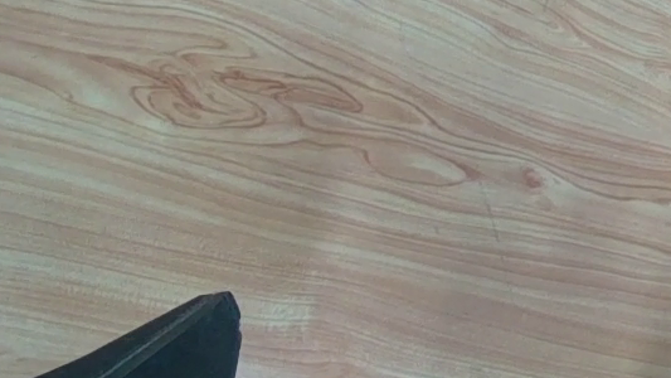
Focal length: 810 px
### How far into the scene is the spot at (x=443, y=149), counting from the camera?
33.0 cm

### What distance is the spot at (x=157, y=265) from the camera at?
29.8 cm

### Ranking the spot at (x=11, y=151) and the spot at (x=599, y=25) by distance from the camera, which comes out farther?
the spot at (x=599, y=25)

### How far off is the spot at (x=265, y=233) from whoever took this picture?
30.9 cm

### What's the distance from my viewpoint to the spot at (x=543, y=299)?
34.2 cm

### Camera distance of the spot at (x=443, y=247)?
32.9 cm

